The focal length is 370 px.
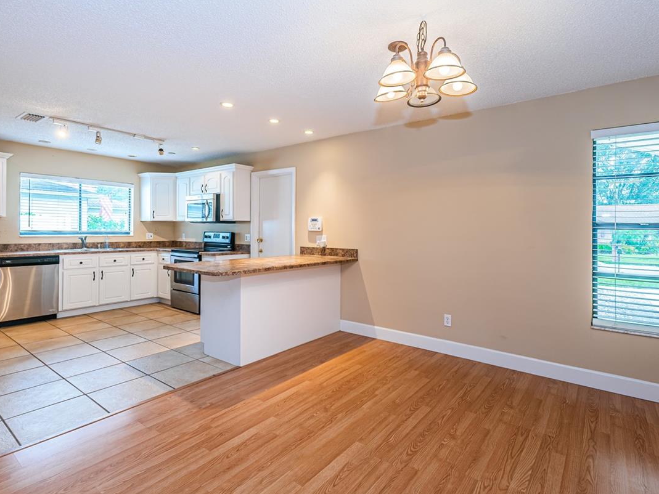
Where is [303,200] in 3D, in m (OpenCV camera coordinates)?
(-0.35, -0.64, 4.98)

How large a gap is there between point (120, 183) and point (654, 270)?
713cm

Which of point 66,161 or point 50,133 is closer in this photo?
point 50,133

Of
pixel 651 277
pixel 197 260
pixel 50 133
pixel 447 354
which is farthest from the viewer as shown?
pixel 197 260

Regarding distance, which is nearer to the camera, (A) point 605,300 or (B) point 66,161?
(A) point 605,300

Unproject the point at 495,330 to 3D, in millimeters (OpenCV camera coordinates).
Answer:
(1599, 799, 3506)

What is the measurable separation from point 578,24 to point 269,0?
69.7 inches

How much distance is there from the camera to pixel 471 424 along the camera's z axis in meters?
2.47

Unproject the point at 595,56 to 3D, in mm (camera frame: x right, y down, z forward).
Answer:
(1824, -1307, 2450)

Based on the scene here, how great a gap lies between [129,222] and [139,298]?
1.40 m

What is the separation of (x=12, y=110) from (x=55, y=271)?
2.27 m

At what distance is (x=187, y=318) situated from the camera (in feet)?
17.4

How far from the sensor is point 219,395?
2879 mm

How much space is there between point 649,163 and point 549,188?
69cm

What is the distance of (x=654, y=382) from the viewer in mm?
2755

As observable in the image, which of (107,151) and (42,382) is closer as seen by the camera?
(42,382)

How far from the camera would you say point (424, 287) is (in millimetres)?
3958

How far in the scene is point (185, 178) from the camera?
6.29m

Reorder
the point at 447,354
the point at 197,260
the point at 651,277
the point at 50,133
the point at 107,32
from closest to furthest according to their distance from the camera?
the point at 107,32 < the point at 651,277 < the point at 447,354 < the point at 50,133 < the point at 197,260

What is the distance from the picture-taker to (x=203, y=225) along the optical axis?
6.65 metres

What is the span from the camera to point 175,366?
11.2 feet

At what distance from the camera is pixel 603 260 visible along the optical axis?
2.97 meters

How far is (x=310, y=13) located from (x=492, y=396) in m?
2.96
